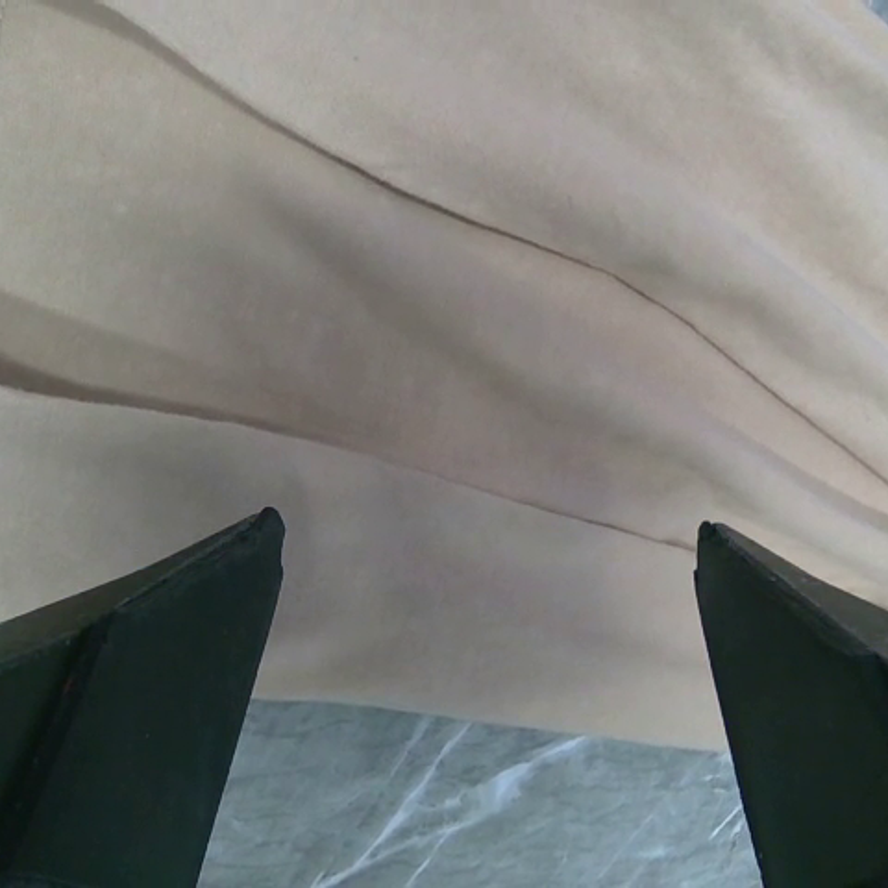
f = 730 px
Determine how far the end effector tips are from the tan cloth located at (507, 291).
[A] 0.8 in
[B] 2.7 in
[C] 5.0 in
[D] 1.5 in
B

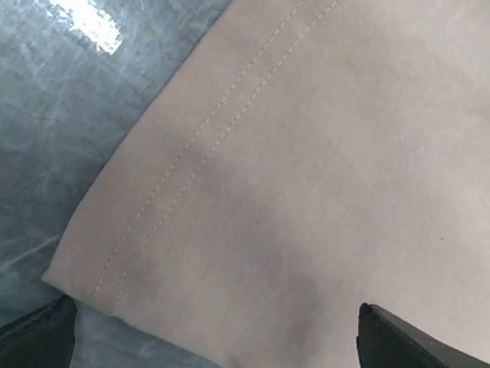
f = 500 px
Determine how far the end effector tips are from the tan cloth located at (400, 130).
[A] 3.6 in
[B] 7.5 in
A

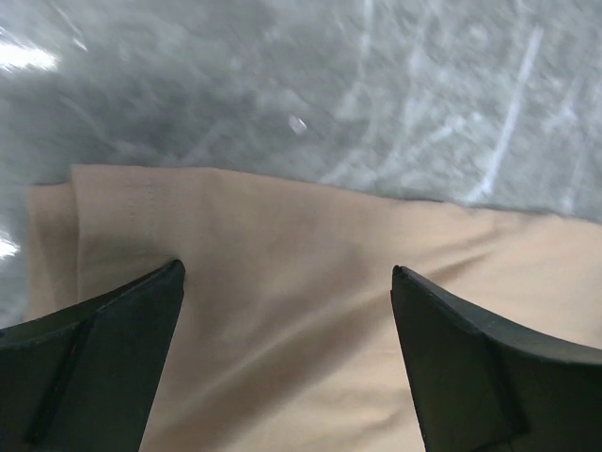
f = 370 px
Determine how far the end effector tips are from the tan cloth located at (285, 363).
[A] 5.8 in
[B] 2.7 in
B

